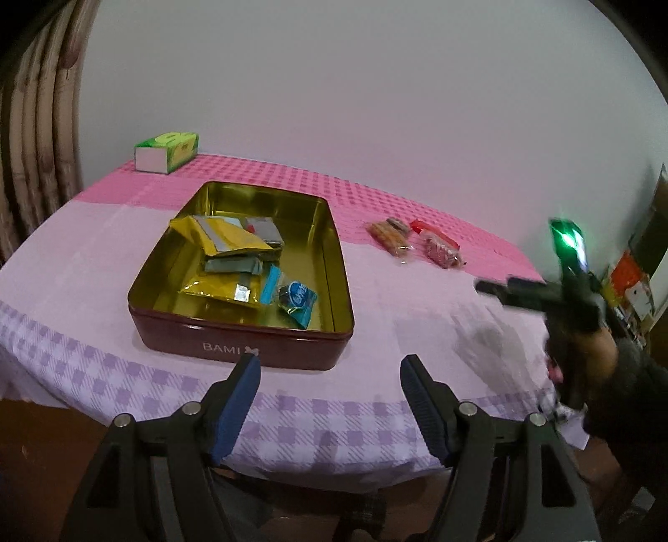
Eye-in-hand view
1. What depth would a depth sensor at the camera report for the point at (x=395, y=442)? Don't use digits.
Eighteen centimetres.
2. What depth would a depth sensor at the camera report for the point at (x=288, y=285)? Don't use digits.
Twenty-four centimetres.
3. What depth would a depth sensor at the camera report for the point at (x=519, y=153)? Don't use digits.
Fifty-two centimetres.
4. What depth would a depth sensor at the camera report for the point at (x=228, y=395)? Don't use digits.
Eight centimetres.
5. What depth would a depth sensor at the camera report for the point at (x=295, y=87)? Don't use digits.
Forty-four centimetres.
